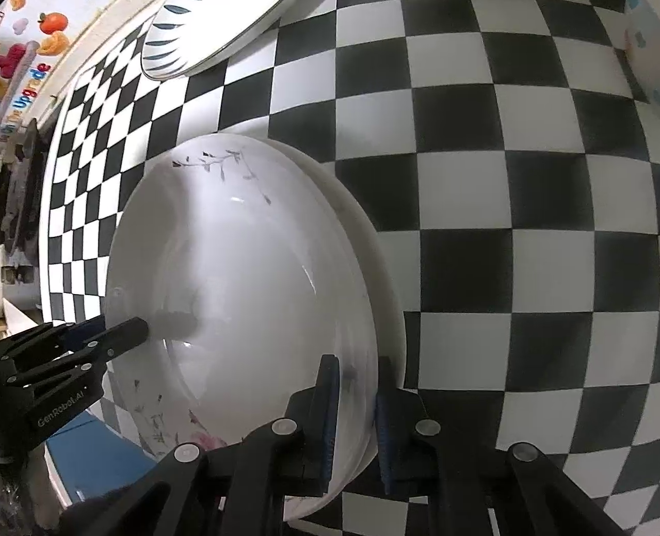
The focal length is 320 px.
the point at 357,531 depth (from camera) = 15.6 cm
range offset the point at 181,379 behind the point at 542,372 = 6.8 cm
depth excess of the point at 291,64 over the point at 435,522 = 11.4 cm
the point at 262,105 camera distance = 17.1 cm
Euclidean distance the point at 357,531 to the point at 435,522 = 16.2 cm
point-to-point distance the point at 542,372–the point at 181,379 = 21.3 cm
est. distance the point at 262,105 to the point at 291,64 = 3.1 cm
